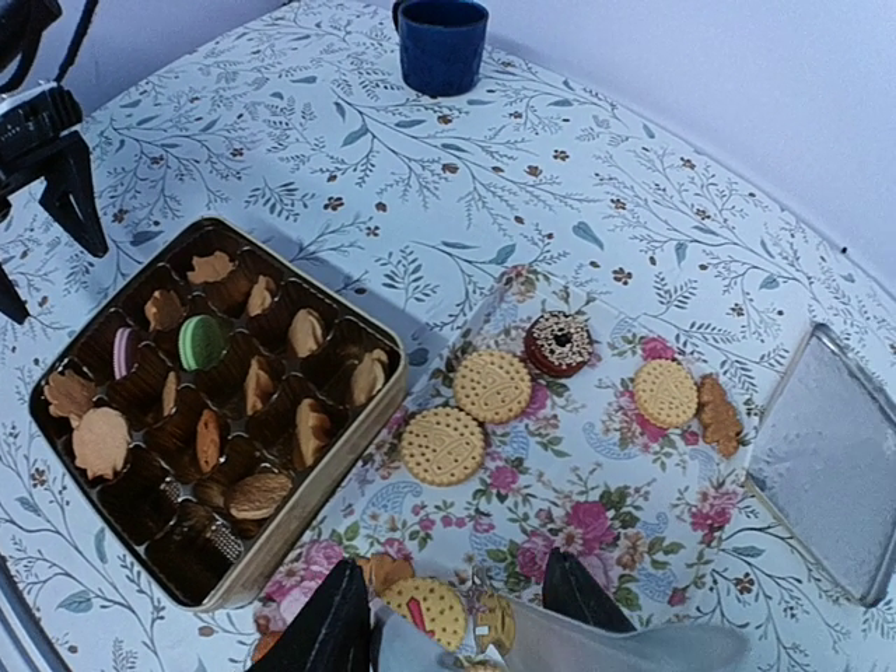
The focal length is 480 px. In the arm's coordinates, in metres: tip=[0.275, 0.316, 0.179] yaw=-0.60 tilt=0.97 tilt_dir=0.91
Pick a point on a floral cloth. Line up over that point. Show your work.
Floral cloth: pixel (287, 129)
Where the gripper would land: (432, 583)
Error right in the image ≈ -0.141 m
Error up in the image ≈ 0.382 m
Image right, in the arm's axes = (cos(yaw), sin(yaw)) = (cos(-0.60), sin(-0.60)) = (0.825, -0.565)
Image up, in the arm's axes = (-sin(yaw), cos(yaw)) = (0.565, 0.825)
Move = error right × image right + error up × image up = -0.141 × (0.825, -0.565) + 0.382 × (0.565, 0.825) = (0.100, 0.395) m
New position = tip + move = (0.275, 0.316) + (0.100, 0.395) = (0.375, 0.711) m
Length of the move = √(0.100² + 0.395²) = 0.407 m
Already lined up (within 0.02 m)? 0.407 ≥ 0.02, so no
